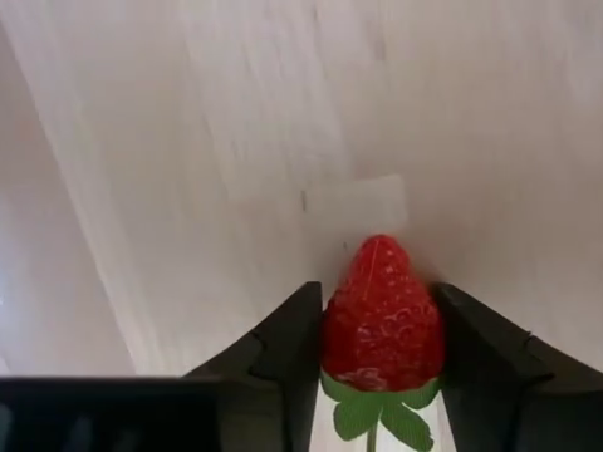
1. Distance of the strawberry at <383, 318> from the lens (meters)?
Around 0.083 meters
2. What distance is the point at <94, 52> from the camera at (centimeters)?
Around 10.5 centimeters
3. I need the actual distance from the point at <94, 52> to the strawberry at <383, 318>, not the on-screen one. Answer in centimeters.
Around 9.5 centimeters
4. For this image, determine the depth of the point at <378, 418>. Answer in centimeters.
Around 8.4 centimeters
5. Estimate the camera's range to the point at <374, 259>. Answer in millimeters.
Around 93 millimeters
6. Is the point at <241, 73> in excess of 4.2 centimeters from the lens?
Yes
